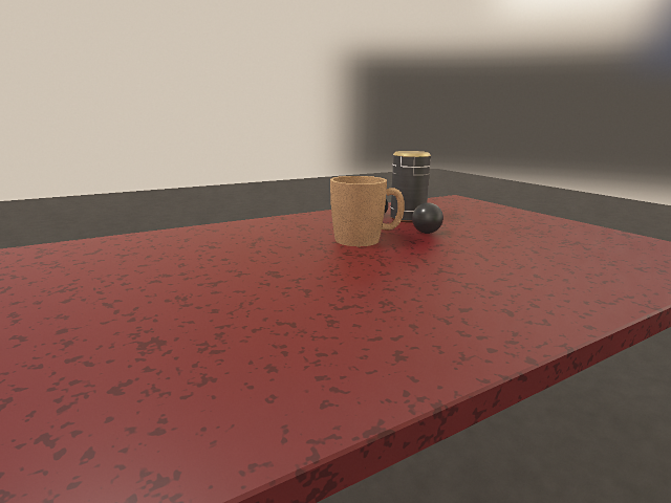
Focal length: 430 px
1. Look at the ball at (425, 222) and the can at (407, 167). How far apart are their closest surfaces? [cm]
Approximately 4.2cm
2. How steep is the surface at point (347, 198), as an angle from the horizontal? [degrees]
Approximately 88 degrees
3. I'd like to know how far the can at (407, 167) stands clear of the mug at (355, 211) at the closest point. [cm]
Approximately 10.2cm
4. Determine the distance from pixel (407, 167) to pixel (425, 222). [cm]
Approximately 12.1cm
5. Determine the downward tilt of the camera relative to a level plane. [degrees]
Approximately 18 degrees
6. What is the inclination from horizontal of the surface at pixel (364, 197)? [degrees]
Approximately 88 degrees
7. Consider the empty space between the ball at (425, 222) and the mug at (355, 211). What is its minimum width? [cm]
Approximately 4.5cm
